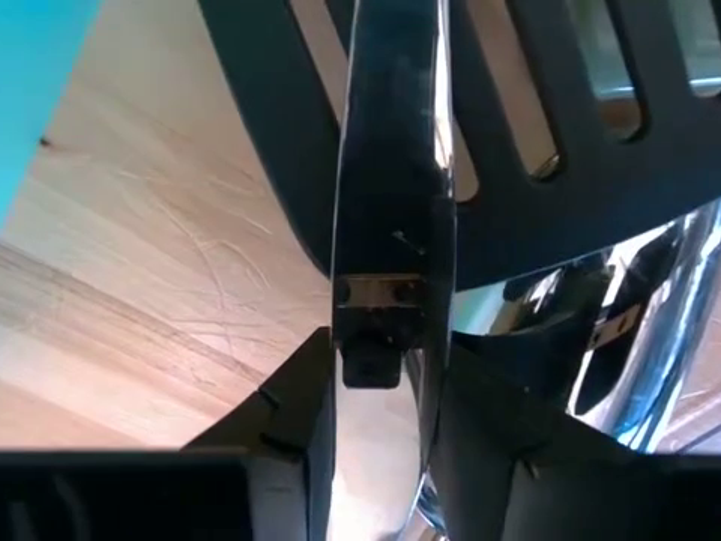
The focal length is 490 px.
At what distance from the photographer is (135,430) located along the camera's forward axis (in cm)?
14.3

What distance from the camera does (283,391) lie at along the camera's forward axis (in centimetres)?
7.3

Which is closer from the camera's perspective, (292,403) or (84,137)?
(292,403)

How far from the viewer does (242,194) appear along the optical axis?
10.5 centimetres

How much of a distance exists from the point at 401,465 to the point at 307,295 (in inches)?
2.61

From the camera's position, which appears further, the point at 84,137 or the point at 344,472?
the point at 344,472

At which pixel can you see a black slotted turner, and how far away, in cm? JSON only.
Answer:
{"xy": [562, 90], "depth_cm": 7.3}

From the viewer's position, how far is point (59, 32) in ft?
0.287

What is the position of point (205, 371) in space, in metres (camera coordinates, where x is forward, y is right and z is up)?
(0.131, -0.043, -0.028)

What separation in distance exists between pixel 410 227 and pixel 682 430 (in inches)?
4.50

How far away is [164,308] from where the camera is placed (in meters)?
0.120

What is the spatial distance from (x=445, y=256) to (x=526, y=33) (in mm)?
35

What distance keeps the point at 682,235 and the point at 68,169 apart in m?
0.128

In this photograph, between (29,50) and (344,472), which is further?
(344,472)

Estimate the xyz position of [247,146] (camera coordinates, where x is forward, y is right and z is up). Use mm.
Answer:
(99, -23, 26)

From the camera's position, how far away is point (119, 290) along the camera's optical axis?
0.117m

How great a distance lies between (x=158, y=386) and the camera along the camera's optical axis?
0.134 metres

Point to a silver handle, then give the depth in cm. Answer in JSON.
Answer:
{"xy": [389, 197], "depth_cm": 7.9}

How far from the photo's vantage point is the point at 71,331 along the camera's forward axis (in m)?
0.124
